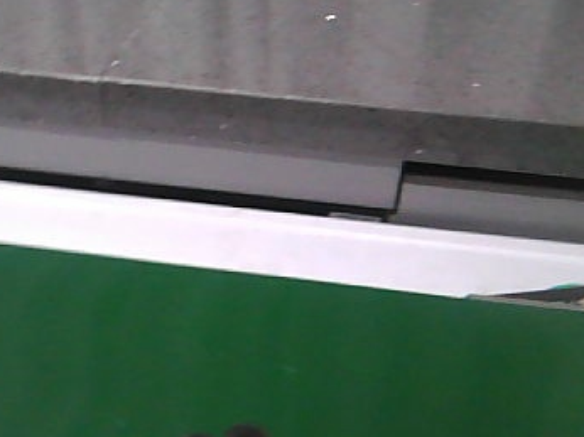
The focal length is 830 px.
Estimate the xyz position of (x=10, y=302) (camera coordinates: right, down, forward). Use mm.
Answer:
(-145, 43, 417)

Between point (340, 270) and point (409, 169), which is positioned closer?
point (340, 270)

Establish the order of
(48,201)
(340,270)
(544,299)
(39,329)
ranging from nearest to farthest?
1. (39,329)
2. (544,299)
3. (340,270)
4. (48,201)

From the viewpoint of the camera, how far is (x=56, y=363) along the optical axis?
383 mm

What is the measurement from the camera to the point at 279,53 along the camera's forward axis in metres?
0.651

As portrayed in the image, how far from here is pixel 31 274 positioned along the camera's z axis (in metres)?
0.438

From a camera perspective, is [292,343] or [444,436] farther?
[292,343]

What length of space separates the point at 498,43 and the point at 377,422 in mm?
417

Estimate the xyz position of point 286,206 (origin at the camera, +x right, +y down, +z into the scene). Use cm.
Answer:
(-0.5, -0.9, 65.0)

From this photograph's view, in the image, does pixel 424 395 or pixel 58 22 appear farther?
pixel 58 22

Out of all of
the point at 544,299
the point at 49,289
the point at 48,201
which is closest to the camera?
the point at 49,289

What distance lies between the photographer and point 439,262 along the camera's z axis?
1.966 ft

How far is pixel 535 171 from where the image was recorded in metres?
0.594

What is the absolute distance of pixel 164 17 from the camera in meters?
0.703

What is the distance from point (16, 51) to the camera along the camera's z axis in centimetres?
62.3

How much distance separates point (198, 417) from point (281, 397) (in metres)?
0.040

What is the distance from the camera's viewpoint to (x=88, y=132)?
631 millimetres

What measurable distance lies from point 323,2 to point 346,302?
39.4cm

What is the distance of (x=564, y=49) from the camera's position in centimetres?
68.7

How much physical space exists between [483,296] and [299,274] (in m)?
0.159

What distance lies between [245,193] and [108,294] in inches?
9.17

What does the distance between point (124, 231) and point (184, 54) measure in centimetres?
14.6

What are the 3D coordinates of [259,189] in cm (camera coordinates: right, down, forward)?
(-2.5, -2.2, 64.2)
